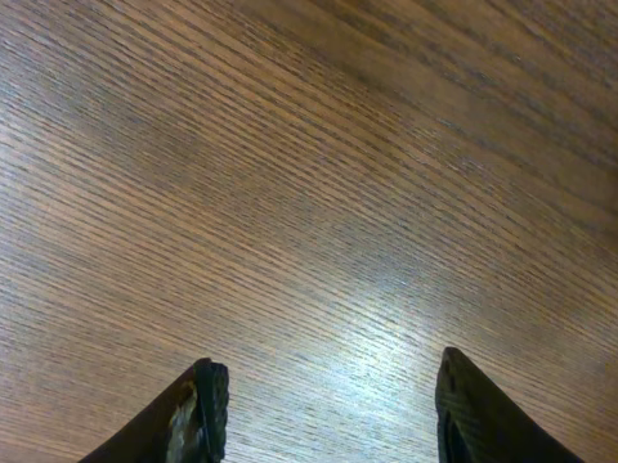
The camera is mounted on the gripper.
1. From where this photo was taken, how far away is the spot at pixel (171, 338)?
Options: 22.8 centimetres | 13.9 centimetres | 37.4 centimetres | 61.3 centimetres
13.9 centimetres
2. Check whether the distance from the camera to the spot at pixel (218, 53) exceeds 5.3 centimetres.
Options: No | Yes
Yes
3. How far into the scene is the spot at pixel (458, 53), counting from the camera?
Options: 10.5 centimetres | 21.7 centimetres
10.5 centimetres
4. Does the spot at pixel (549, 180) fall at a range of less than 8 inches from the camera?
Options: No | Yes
Yes
